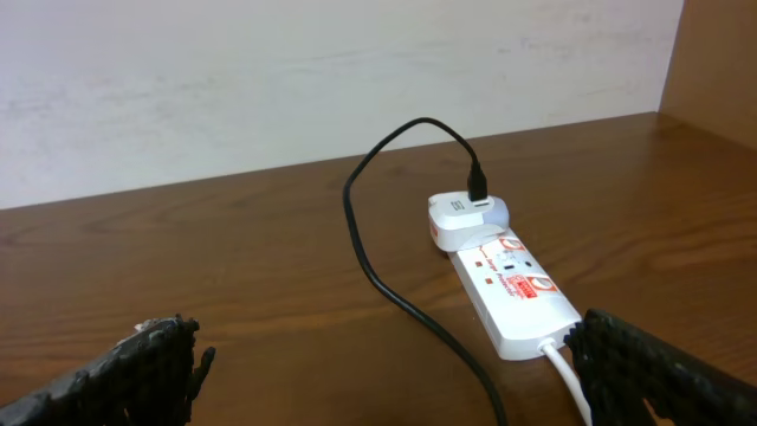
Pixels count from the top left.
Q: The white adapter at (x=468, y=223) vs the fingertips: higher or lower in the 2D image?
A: In the 2D image, the white adapter at (x=468, y=223) appears higher than the fingertips.
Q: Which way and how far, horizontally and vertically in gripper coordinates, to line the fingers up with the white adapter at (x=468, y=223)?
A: It's 8.1 cm to the right and 7.8 cm down in the gripper's frame.
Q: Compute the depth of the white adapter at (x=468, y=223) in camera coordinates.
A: About 33.8 cm from the camera.
